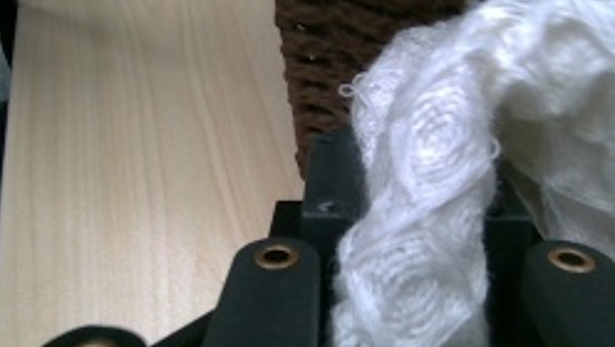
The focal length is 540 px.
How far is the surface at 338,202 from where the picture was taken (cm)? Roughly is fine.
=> It's 8cm away.
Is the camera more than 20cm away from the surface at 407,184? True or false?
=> false
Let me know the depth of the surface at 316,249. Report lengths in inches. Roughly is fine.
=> It's about 3in away.
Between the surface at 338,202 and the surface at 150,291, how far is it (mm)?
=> roughly 122mm
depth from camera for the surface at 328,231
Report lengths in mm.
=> Estimated at 81mm.
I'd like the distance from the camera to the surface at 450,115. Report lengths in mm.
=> It's about 67mm away.
